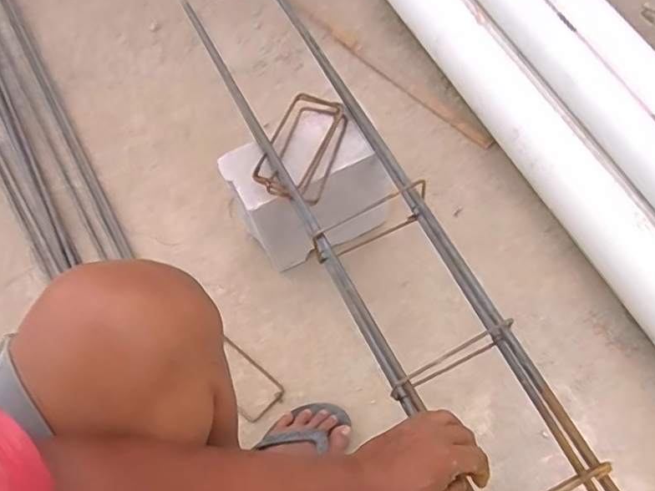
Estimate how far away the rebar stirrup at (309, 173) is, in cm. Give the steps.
Endpoints: (319, 97), (282, 198)
True span ≈ 14.0 cm
Apparent span = √((319 − 282)² + (198 − 97)²) = 108 px
Focal length ≈ 530 px
Depth = focal length × true span / apparent span = 530 × 14.0 / 108 = 68.7 cm
